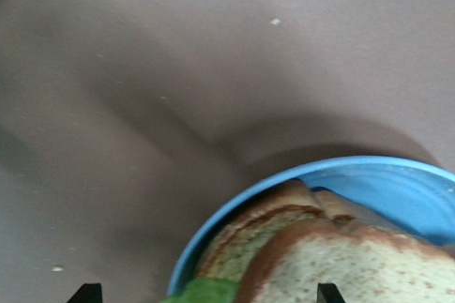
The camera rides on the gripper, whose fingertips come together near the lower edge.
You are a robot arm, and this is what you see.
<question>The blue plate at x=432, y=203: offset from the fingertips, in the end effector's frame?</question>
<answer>It's 0.123 m to the right, 0.030 m up and 0.045 m forward.</answer>
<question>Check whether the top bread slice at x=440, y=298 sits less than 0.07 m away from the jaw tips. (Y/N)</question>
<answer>N</answer>
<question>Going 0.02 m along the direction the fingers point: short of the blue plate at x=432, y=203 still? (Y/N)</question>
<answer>Y</answer>
